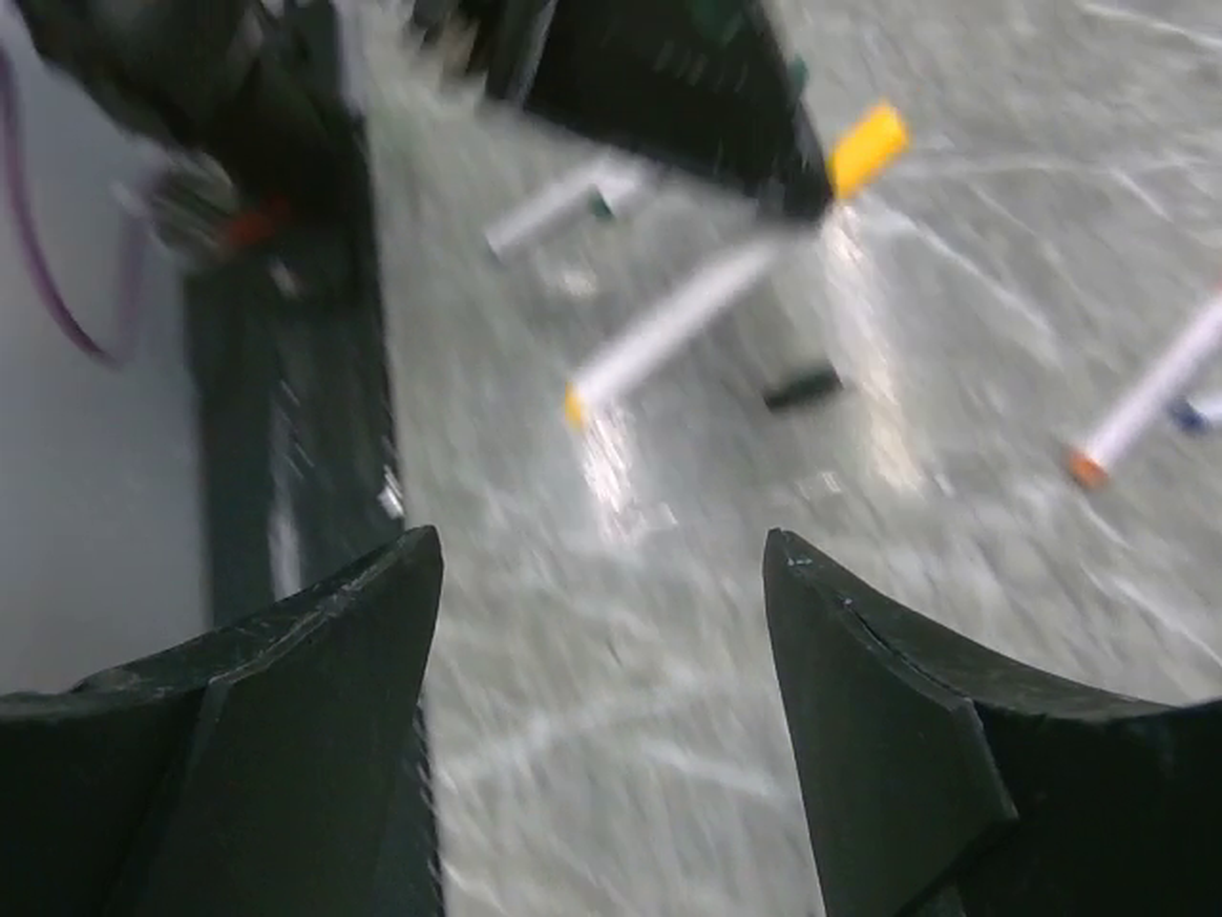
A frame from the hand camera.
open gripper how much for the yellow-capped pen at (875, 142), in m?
Around 0.012 m
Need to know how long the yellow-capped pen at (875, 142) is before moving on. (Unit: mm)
Around 22 mm
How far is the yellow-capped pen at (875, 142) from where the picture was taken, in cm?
Around 18.5 cm
